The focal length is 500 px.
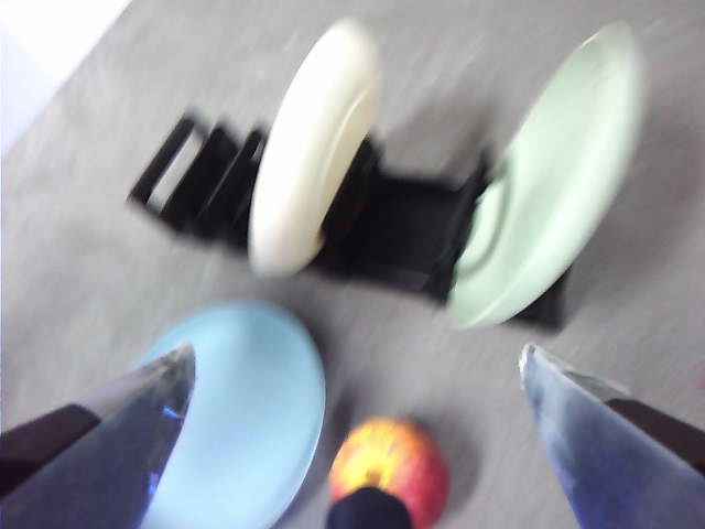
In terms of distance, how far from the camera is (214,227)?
1.673ft

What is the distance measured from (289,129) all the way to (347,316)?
0.622ft

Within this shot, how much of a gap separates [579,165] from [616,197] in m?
0.200

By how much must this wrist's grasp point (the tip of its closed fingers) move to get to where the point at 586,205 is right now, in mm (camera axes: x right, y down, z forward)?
(104, -52, 96)

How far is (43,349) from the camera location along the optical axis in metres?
0.530

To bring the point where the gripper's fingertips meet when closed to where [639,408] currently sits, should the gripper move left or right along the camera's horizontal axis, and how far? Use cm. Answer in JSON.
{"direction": "right", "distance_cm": 5.5}

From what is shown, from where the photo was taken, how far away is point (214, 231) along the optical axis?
19.89 inches

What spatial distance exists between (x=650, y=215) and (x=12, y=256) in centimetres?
70.9

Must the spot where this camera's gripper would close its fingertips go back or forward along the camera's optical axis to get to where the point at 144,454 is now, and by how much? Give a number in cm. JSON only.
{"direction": "back", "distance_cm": 2.9}

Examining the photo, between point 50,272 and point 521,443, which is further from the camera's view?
point 50,272

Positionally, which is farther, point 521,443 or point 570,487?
point 521,443

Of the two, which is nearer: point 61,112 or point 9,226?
point 9,226

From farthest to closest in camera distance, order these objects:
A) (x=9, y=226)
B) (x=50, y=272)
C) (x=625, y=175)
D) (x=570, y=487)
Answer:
(x=9, y=226) > (x=50, y=272) > (x=625, y=175) > (x=570, y=487)

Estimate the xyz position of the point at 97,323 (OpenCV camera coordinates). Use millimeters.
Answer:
(-277, 63, 524)

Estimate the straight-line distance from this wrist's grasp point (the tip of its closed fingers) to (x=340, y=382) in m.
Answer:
0.277

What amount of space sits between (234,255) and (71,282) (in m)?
0.212

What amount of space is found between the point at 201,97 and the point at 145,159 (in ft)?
0.368

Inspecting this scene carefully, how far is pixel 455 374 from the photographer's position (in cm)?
37.4

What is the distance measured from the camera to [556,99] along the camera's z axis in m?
0.354

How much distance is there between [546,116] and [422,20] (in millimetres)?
296

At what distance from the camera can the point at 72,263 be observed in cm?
58.5

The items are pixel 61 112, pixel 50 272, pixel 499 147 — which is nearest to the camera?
pixel 499 147

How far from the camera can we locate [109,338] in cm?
50.7

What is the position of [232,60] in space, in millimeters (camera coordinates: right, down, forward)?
(-177, -281, 690)

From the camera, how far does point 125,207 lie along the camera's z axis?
604 millimetres

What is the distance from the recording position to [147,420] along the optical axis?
105 millimetres

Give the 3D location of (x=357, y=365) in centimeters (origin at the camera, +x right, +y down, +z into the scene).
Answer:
(-0.3, 8.3, 40.4)
